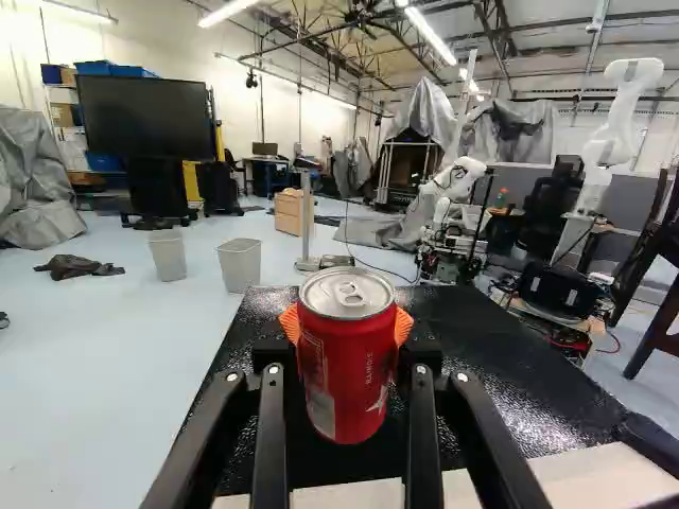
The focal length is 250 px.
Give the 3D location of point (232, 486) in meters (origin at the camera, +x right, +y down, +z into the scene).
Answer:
(-0.090, 0.171, 0.193)

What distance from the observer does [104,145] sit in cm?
294.9

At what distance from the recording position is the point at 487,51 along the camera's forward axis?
19.622 feet

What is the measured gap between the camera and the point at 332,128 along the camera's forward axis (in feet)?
26.867

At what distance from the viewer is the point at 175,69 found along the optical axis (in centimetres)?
479.0

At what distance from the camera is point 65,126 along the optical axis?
10.844 feet

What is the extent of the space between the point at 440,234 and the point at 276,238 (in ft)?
7.217

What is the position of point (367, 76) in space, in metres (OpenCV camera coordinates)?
(0.561, -5.709, 7.634)

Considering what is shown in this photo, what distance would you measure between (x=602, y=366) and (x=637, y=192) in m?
2.022

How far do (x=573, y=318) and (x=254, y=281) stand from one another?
2.066 meters

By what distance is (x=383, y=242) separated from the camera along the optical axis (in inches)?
134.53

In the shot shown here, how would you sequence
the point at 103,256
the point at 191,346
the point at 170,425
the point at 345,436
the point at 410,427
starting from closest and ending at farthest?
the point at 410,427
the point at 345,436
the point at 170,425
the point at 191,346
the point at 103,256

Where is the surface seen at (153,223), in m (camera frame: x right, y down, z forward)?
(-2.680, -0.575, 3.451)

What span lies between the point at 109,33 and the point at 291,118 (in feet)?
12.610

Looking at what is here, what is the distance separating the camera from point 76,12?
11.567 ft

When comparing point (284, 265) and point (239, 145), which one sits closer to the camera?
point (284, 265)

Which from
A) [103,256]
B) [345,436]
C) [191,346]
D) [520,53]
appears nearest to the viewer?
[345,436]

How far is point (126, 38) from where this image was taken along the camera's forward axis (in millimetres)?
4126

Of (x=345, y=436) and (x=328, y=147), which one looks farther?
(x=328, y=147)

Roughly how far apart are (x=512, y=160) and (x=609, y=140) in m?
2.534

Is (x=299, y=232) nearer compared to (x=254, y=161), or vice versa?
(x=299, y=232)

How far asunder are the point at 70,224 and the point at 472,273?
4.507 m

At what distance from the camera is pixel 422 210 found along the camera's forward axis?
3.043m
